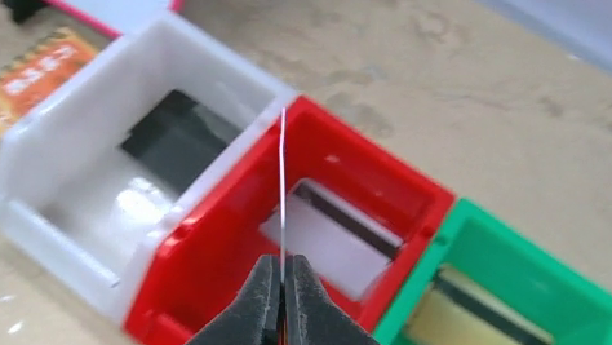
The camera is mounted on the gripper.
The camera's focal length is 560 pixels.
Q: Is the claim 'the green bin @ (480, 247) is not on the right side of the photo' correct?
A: No
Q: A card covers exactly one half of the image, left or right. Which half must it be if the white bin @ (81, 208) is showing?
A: Right
